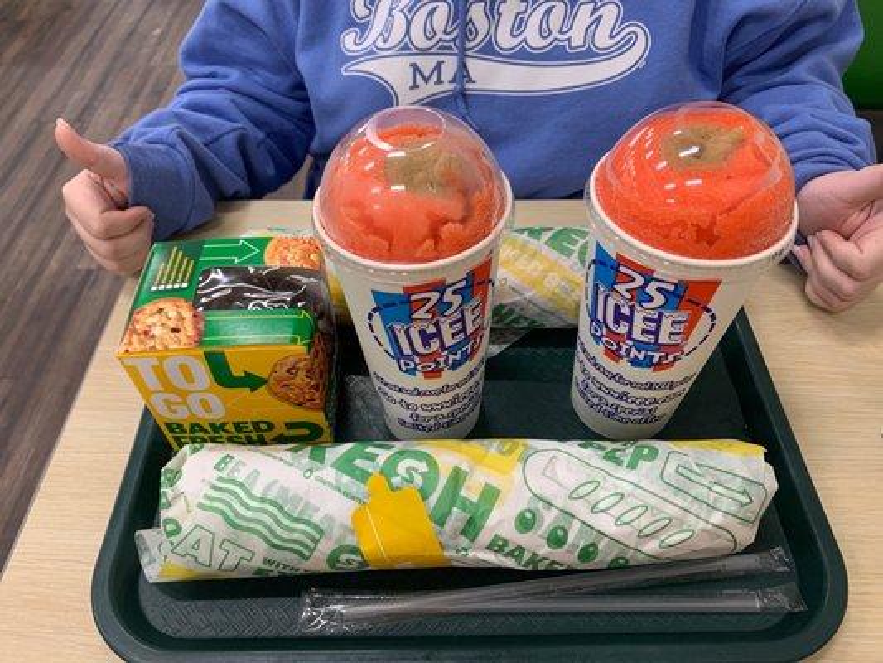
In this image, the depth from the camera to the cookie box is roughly 52.8 centimeters.
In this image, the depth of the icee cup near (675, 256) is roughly 47.4 centimeters.
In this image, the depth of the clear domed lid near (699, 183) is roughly 47.4 centimeters.
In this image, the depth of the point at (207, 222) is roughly 73.4 centimeters.
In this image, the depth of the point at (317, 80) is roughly 74.4 centimeters.
